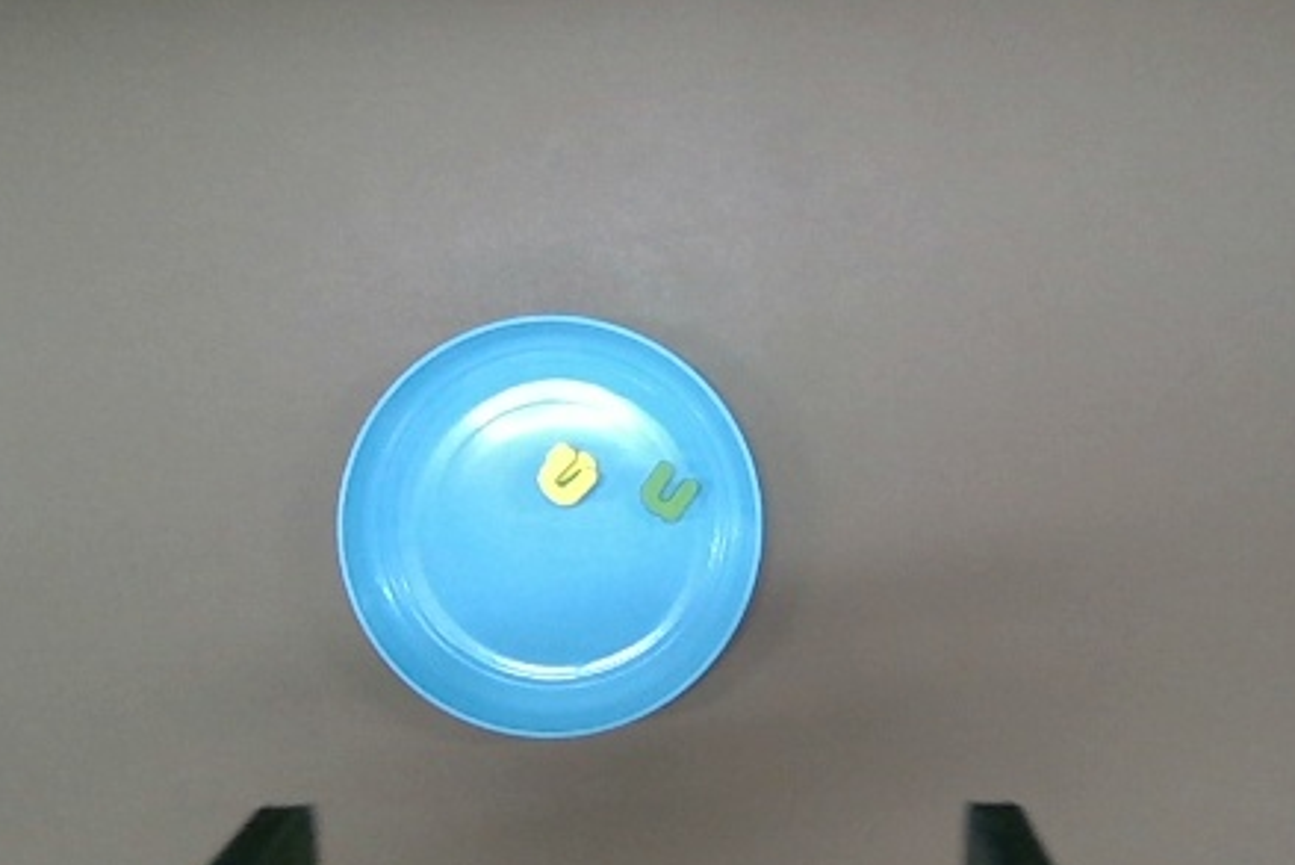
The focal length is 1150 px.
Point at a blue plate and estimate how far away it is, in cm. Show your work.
Position in the image: (541, 606)
Opposite edges: (401, 377), (697, 674)
Size in pixels = sqrt((697 - 401)^2 + (674 - 377)^2) = 419 px
Real size: about 19.7 cm
Depth = focal length * real size / size in pixels = 1150 * 19.7 / 419 = 54.1 cm
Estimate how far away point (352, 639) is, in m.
0.55
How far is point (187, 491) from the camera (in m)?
0.55
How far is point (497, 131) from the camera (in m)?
0.56
